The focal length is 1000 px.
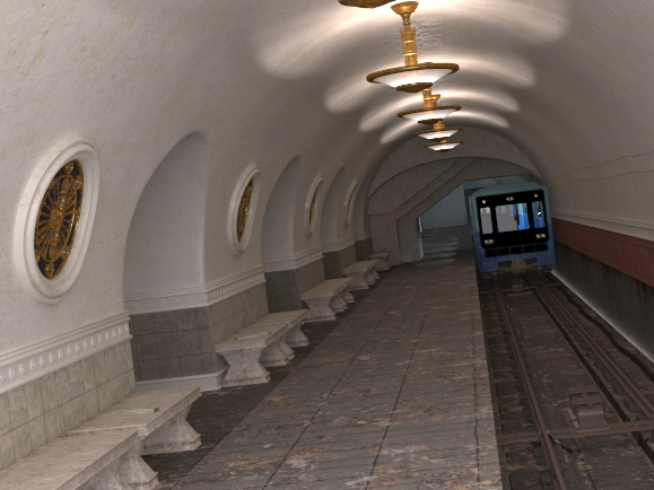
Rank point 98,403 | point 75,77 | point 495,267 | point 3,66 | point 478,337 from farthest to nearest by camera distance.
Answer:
1. point 495,267
2. point 478,337
3. point 98,403
4. point 75,77
5. point 3,66

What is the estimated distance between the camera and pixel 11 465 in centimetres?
666

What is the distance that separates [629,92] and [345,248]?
1435 cm

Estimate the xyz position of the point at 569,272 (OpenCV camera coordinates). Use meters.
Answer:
(6.65, 0.76, 27.11)

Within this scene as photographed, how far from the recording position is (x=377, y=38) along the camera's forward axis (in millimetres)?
12369

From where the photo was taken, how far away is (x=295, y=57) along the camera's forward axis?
11.2m

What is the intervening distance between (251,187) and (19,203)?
6.90 m

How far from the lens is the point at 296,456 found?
801 centimetres

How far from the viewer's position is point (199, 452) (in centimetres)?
864

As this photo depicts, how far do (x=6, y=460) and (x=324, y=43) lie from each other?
20.7 feet

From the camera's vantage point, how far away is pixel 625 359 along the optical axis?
1586 cm

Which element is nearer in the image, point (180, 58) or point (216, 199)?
point (180, 58)

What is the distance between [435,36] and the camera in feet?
42.4

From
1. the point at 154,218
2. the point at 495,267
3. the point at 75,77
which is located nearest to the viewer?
the point at 75,77

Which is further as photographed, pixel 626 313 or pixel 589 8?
pixel 626 313

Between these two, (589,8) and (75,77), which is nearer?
(75,77)

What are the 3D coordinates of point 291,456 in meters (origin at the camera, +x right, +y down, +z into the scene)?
(-0.27, 1.67, 8.02)

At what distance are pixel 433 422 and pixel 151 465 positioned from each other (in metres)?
2.35

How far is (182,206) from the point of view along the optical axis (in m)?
11.6

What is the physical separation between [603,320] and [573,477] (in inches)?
429

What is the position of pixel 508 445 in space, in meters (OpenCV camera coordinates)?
(2.09, 2.30, 11.51)

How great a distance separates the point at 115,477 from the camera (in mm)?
7173

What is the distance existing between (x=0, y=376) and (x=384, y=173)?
2379cm
